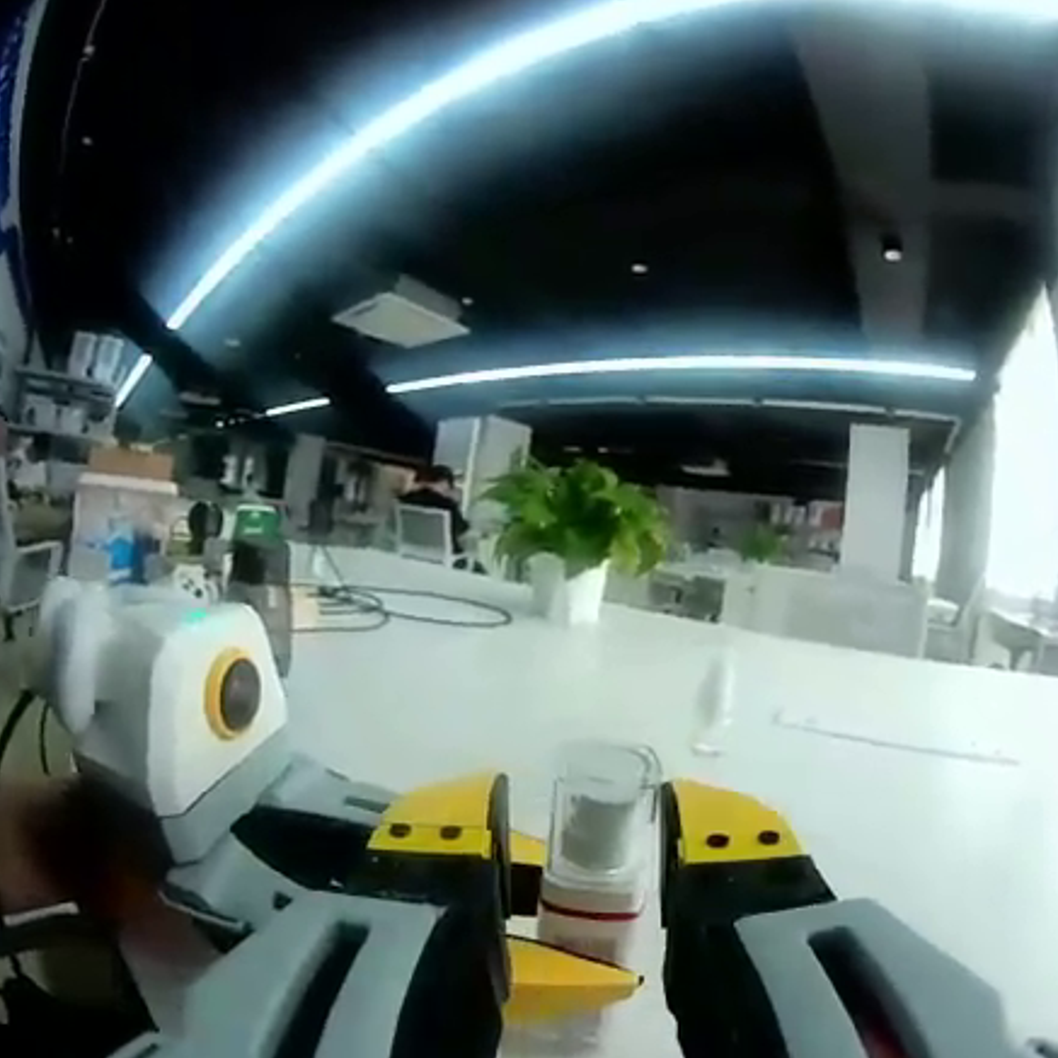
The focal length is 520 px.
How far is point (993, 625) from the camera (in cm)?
186.7
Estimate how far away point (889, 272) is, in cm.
245.5
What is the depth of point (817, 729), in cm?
51.3
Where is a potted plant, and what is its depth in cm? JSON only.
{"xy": [582, 521], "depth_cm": 93.5}
